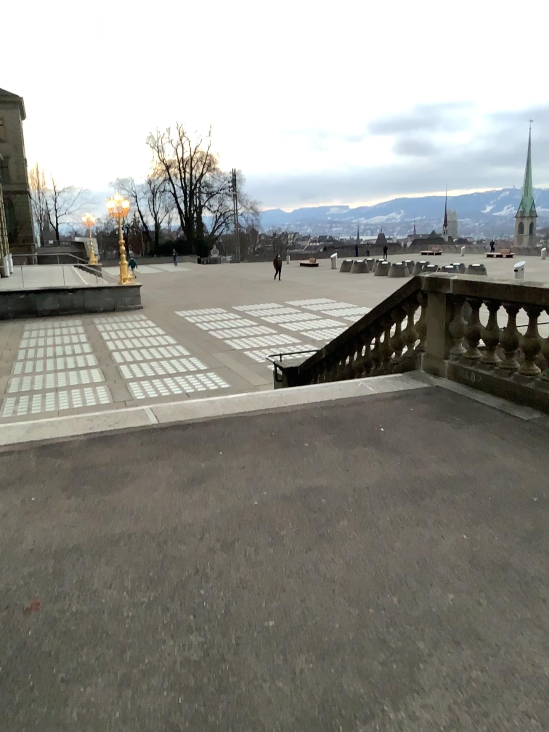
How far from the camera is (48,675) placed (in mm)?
2242

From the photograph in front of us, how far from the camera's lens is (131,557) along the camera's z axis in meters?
3.07

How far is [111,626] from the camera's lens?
99.1 inches

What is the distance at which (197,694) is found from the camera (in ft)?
6.94

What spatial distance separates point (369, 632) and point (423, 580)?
18.6 inches

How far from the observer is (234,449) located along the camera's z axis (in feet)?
15.1

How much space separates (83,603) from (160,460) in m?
1.75

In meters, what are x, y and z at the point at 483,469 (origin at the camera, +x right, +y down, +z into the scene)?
(1.40, 0.74, 4.05)

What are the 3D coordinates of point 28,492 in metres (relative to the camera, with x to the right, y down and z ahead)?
(-1.57, 0.86, 3.90)

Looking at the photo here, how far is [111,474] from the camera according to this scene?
415 centimetres

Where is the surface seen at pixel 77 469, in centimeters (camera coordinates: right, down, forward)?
(-138, 78, 427)

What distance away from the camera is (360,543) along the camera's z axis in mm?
3131

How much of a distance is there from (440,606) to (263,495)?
1.44 meters

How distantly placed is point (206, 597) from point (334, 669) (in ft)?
2.34

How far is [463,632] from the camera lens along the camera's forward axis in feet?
7.90

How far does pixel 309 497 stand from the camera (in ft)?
12.2

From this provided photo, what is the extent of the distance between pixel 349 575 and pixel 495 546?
0.80m
